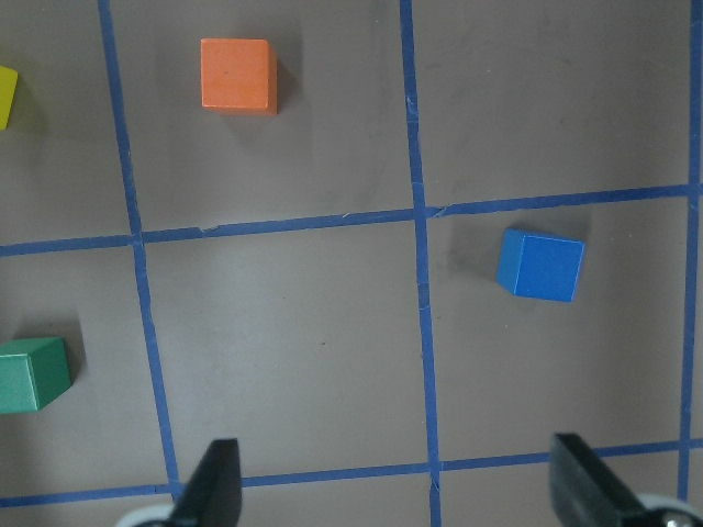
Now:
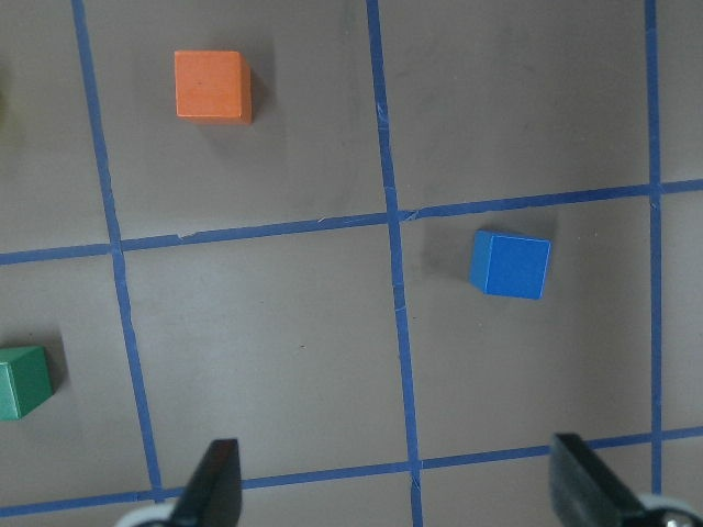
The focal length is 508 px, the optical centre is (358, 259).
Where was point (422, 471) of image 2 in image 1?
[441, 473]
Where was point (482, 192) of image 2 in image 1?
[513, 190]
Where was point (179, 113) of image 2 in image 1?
[204, 103]
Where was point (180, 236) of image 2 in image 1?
[202, 229]
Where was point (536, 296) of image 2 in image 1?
[567, 299]
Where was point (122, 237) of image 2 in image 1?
[143, 229]
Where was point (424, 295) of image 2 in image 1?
[450, 295]
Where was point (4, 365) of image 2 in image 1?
[24, 356]
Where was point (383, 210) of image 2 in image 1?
[410, 206]
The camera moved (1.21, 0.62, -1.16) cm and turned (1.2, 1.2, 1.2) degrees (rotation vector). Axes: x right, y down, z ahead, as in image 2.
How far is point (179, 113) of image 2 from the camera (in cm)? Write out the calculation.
Same point in image 1: (204, 103)
Lens distortion: small
Corrected for the turn = (204, 103) rotated by (-1.2, -1.2, -1.2) degrees = (190, 117)
Shift in x = 190 − 179 = 11 px
Pixels from centre = 190 − 358 = -168 px
Depth = (focal length × move right − pixels from centre × move ahead) / shift = (508 × 1.21 − (-168) × (-1.16)) / 11 = (614.68 − 194.88) / 11 = 419.8 / 11 = 38.2 cm
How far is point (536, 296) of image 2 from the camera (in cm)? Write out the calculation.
Same point in image 1: (567, 299)
Lens distortion: small
Corrected for the turn = (567, 299) rotated by (-1.2, -1.2, -1.2) degrees = (556, 305)
Shift in x = 556 − 536 = 20 px
Pixels from centre = 556 − 358 = 198 px
Depth = (focal length × move right − pixels from centre × move ahead) / shift = (508 × 1.21 − 198 × (-1.16)) / 20 = (614.68 − (-229.68)) / 20 = 844.36 / 20 = 42.2 cm
